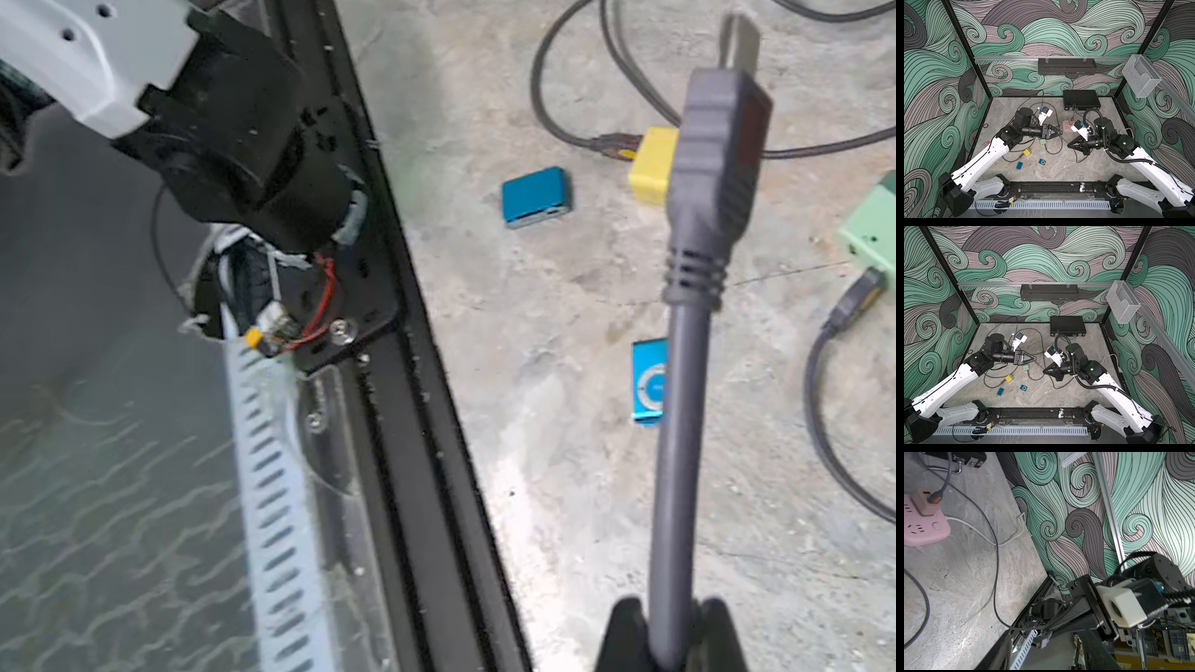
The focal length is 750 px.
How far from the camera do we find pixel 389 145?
55.5cm

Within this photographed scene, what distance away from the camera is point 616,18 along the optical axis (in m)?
0.499

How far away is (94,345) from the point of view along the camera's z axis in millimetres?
603

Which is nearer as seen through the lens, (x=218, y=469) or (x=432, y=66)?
(x=218, y=469)

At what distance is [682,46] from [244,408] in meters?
0.348

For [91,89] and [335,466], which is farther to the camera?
[335,466]

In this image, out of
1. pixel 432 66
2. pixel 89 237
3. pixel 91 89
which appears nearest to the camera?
pixel 91 89

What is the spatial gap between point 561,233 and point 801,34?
195mm

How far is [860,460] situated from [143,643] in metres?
0.386

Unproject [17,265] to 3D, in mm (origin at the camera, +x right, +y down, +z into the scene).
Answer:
(-313, -58, 683)

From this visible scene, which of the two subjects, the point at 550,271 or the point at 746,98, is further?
the point at 550,271

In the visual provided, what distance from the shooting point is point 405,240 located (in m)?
0.515

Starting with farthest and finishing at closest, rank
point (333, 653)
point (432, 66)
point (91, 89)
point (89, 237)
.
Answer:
point (89, 237) > point (432, 66) > point (333, 653) > point (91, 89)

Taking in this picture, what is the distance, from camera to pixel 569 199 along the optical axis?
459 millimetres

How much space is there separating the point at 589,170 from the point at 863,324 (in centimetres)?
19.2

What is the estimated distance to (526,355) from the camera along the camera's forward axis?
434 millimetres

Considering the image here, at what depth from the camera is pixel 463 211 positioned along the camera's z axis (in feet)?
1.630

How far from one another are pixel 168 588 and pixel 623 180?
0.329m

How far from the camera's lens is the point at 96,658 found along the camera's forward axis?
0.496 metres

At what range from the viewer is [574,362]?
41.7 centimetres

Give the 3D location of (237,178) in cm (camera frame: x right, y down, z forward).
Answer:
(-10.7, -8.3, 44.5)

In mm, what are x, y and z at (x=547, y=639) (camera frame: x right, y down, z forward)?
(51, 130, 373)

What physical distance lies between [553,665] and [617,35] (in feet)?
1.188
